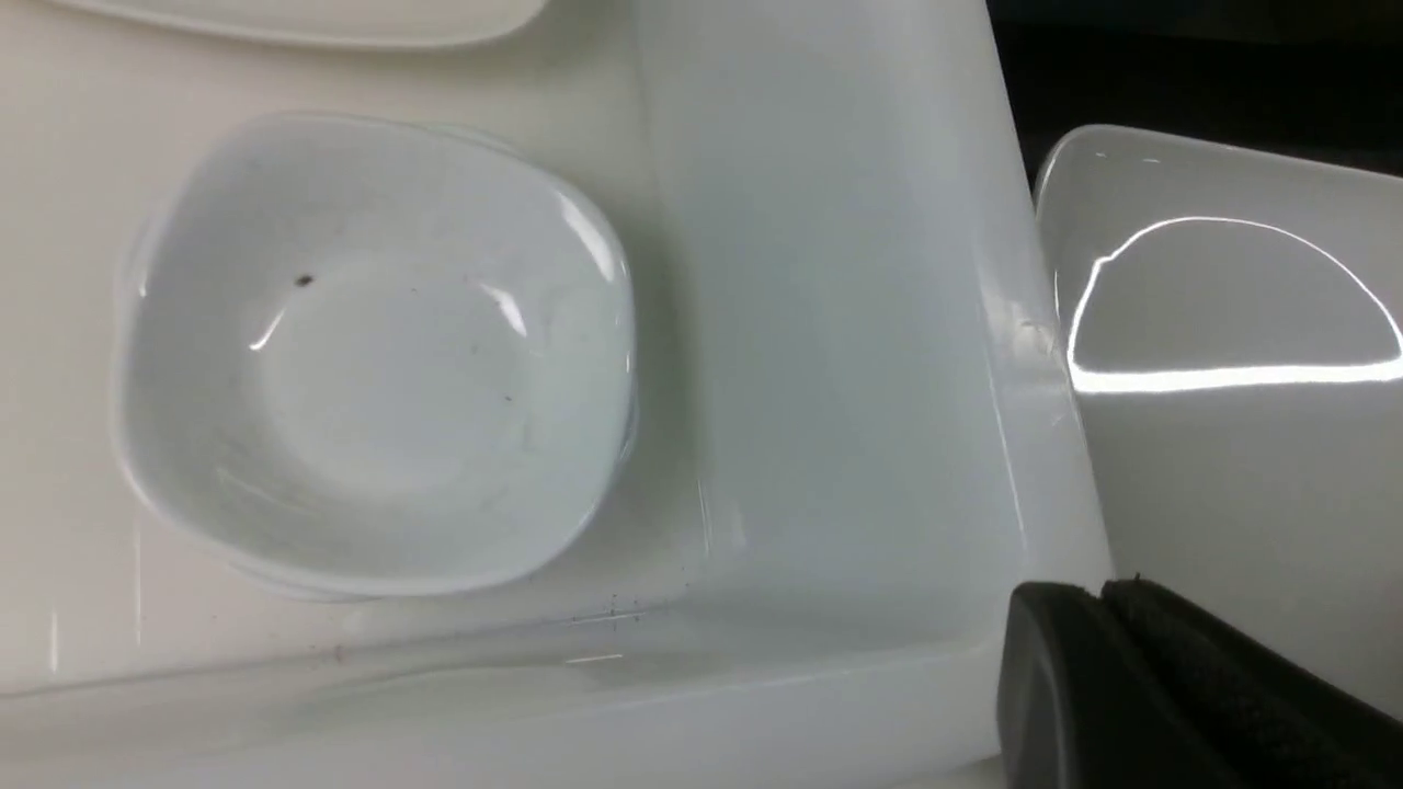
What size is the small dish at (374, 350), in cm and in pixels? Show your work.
Physical size ≈ 12.9 cm
Edge pixels: (123, 340), (634, 375)
Size in the image = sqrt((634 - 123)^2 + (375 - 340)^2) = 512 px
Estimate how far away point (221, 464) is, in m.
0.252
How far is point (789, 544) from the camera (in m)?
0.273
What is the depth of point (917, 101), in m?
0.212
